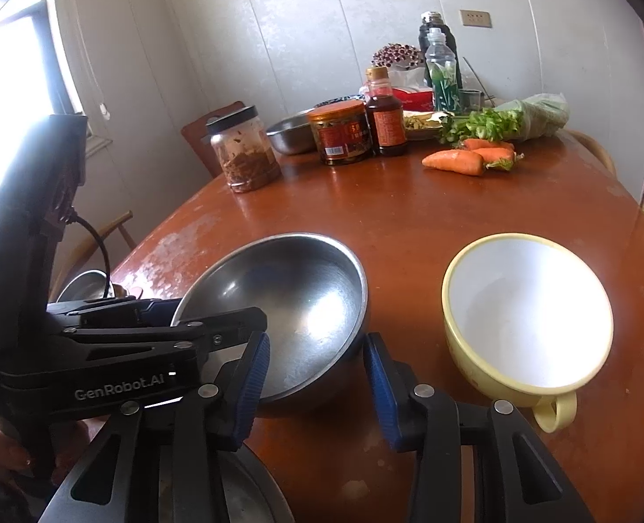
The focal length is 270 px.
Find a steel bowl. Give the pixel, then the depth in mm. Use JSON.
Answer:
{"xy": [296, 293], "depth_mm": 174}

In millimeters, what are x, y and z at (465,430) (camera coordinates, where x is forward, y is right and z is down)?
(61, 43, 50)

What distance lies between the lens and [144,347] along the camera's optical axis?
3.14 inches

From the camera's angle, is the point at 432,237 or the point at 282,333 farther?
the point at 432,237

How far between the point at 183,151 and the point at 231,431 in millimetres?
1455

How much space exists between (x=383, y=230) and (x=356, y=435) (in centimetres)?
19.5

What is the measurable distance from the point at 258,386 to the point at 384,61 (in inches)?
41.63

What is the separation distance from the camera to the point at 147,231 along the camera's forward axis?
3.456 feet

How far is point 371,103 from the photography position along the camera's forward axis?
37.7cm

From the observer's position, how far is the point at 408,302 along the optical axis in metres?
0.196

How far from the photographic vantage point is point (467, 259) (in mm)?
152

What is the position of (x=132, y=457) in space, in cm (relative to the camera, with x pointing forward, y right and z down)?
(4.2, -4.8, 4.9)

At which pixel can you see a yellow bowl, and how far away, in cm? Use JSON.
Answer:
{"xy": [526, 310], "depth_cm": 14.9}

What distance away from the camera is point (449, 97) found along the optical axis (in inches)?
18.73

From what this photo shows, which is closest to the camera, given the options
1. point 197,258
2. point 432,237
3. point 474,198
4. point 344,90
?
point 432,237

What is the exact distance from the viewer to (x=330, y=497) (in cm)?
10.5

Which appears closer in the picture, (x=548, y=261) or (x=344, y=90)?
(x=548, y=261)

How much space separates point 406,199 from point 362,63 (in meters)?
0.973

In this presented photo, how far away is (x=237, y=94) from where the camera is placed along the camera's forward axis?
117.8 cm
